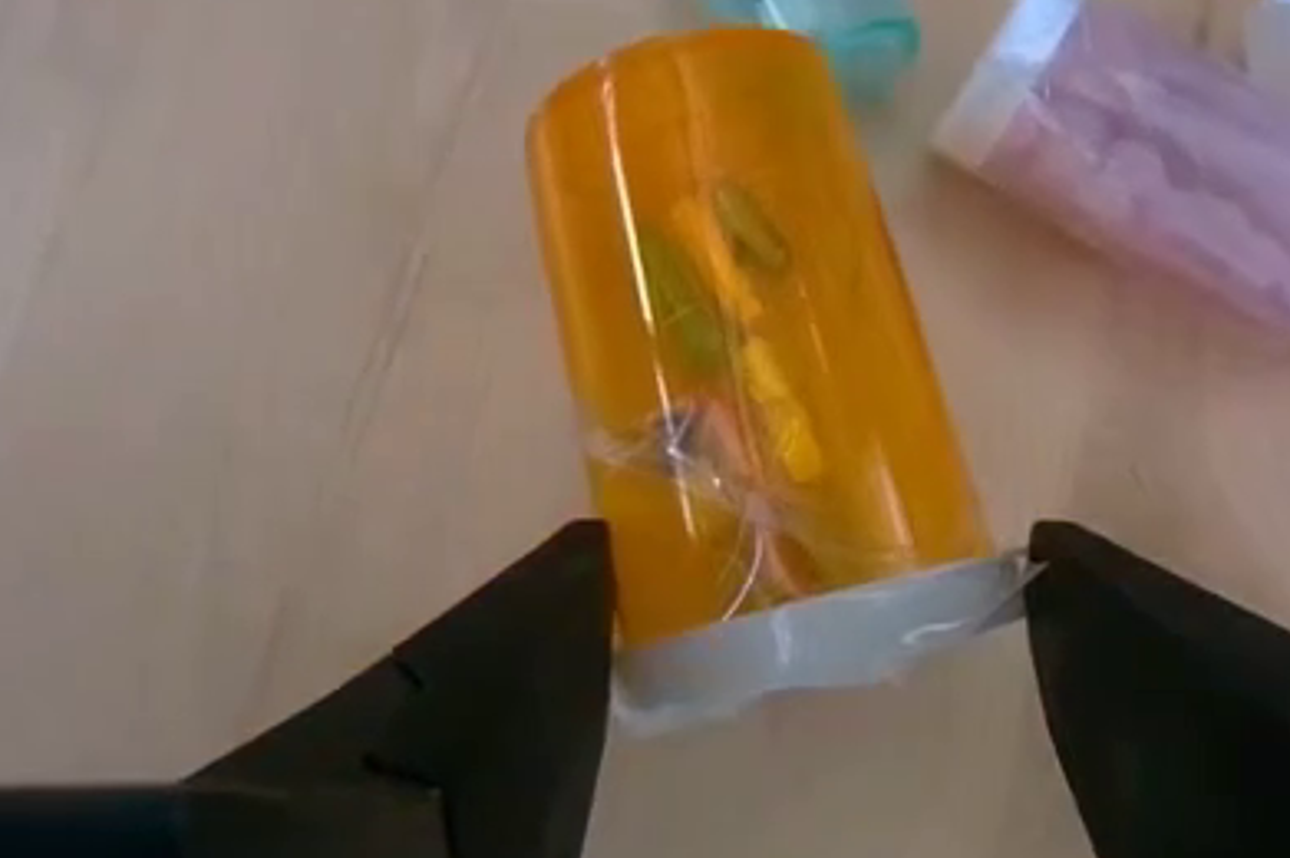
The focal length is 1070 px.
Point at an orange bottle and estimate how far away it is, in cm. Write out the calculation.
Position in the image: (770, 447)
Opposite edges: (657, 42), (807, 599)
Span in the image = √((807 − 657)² + (599 − 42)²) = 577 px
Real span ≈ 5.8 cm
Distance = focal length × real span ÷ span in the image = 1070 × 5.8 ÷ 577 = 10.8 cm
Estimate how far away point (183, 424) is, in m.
0.136
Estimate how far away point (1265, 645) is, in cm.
7.5
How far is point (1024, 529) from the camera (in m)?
0.137
